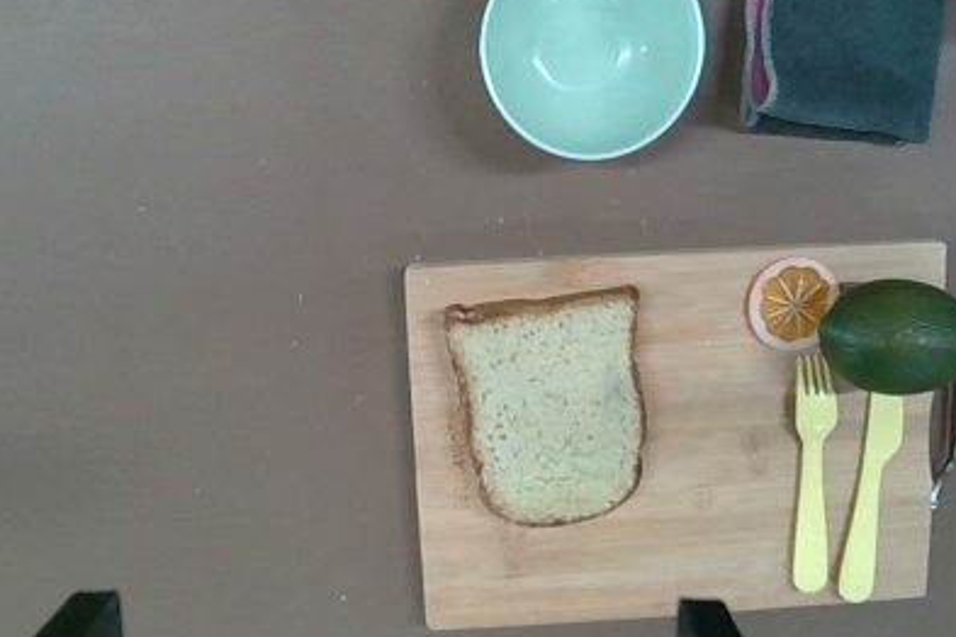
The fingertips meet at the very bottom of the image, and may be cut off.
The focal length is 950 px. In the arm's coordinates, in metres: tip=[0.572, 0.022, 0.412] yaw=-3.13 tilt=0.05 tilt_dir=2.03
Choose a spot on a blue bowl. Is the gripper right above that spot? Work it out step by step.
Blue bowl: at (592, 30)
Spot straight below the gripper: (429, 267)
Offset right in the image ≈ 0.096 m
Offset up in the image ≈ 0.136 m
Image right, in the arm's axes = (cos(yaw), sin(yaw)) = (cos(-3.13), sin(-3.13)) = (-1.000, -0.012)
Image up, in the arm's axes = (-sin(yaw), cos(yaw)) = (0.012, -1.000)
Move = offset right · image right + offset up · image up = 0.096 · (-1.000, -0.012) + 0.136 · (0.012, -1.000) = (-0.094, -0.137) m
Goal = tip + move = (0.572, 0.022) + (-0.094, -0.137) = (0.478, -0.115) m
Length of the move = √((-0.094)² + (-0.137)²) = 0.166 m
Lined up (within 0.02 m)? 0.166 ≥ 0.02, so no
